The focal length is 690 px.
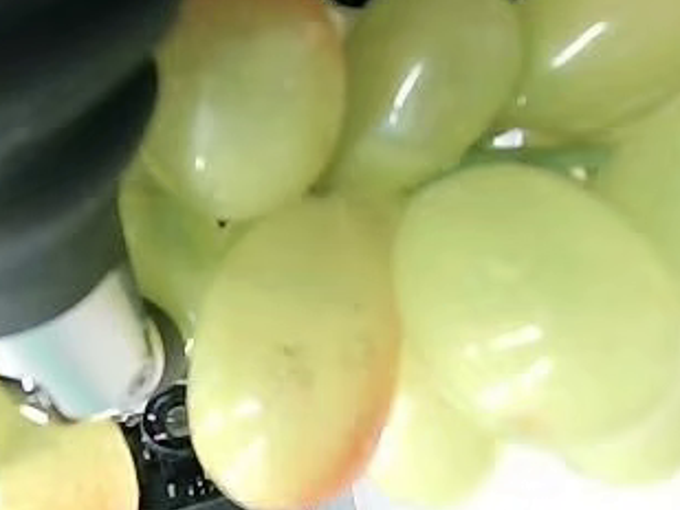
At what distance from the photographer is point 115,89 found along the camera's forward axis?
62mm

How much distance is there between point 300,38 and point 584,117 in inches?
1.41

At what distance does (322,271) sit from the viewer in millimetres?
88

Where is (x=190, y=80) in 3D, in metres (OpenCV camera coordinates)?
(-0.017, -0.020, 0.080)

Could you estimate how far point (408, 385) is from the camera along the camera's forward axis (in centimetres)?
9.2

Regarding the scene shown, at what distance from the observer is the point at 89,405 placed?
8.9cm

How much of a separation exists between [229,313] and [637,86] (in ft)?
0.178

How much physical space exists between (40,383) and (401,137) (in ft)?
0.181

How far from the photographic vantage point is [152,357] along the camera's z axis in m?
0.097

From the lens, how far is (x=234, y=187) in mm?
87

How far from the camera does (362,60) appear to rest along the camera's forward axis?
0.294 ft

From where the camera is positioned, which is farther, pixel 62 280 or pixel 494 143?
pixel 494 143

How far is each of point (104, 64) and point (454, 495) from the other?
0.079m

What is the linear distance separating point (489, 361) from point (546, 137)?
33mm

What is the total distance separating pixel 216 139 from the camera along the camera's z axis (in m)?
0.083

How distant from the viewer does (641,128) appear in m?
0.086

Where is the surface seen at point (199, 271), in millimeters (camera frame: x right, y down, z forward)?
(-21, 2, 102)

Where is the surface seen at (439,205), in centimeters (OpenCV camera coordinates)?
(1.2, -0.6, 8.7)
